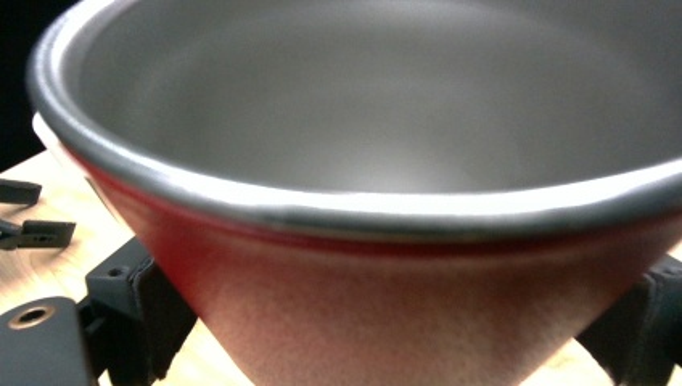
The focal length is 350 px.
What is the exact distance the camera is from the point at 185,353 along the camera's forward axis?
234mm

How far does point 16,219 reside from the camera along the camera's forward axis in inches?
13.76

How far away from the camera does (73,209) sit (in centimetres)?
35.5

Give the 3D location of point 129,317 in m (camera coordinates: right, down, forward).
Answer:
(-0.041, 0.024, 0.067)

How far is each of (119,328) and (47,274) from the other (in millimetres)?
311

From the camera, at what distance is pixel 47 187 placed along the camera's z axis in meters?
0.387

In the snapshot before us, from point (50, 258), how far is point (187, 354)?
0.180m

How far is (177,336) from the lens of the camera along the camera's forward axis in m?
0.078

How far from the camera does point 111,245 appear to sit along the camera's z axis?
12.38 inches

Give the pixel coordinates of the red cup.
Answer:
(386, 242)

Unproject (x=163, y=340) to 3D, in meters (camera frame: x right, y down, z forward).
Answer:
(-0.037, 0.031, 0.073)

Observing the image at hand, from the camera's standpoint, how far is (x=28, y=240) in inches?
11.19

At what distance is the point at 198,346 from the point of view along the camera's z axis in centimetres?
23.7
